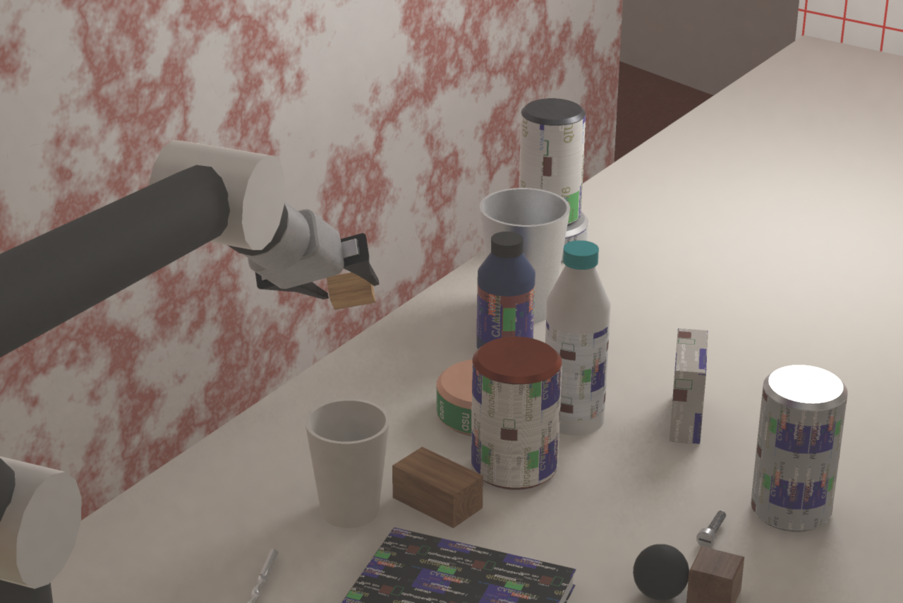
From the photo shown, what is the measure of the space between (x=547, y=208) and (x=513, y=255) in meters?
0.12

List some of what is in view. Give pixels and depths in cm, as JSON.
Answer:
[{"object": "box", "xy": [688, 386], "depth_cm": 151.3}, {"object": "block", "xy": [349, 291], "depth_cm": 157.5}]

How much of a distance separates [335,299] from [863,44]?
113.3 cm

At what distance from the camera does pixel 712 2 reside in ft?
13.78

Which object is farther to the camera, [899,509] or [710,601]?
[899,509]

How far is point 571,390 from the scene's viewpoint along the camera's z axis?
1.53 m

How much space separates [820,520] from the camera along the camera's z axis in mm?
1423

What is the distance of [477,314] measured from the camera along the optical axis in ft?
5.48

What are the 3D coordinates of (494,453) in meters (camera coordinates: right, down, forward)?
(0.035, 0.126, 1.461)

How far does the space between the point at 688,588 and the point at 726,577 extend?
33 millimetres

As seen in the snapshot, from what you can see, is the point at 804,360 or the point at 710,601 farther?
the point at 804,360

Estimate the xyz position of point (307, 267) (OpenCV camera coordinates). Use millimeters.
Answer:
(-119, -28, 1456)

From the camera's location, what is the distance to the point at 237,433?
1.55 m

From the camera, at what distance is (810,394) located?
4.527ft

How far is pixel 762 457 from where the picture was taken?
1.41m

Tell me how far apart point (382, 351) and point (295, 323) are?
485 mm

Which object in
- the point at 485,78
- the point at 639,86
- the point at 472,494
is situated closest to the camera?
the point at 472,494

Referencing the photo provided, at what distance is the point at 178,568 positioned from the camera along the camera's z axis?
137.8 centimetres
